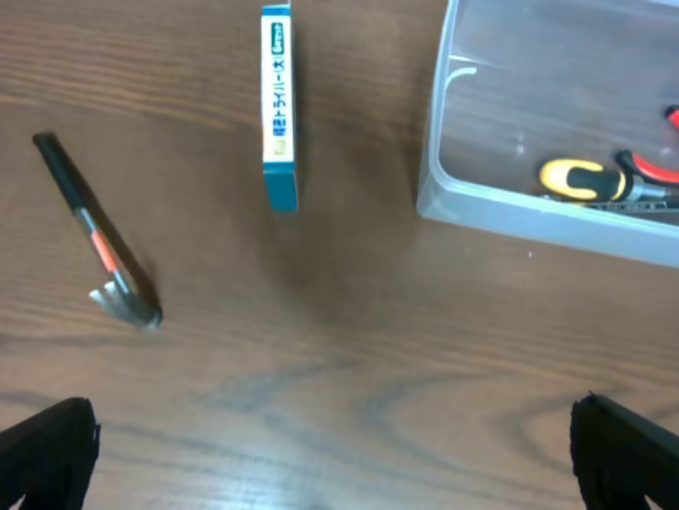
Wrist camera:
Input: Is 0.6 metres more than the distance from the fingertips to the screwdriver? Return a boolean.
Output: true
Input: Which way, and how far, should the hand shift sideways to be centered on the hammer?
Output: About 0.148 metres left.
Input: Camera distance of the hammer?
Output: Its depth is about 0.298 metres.
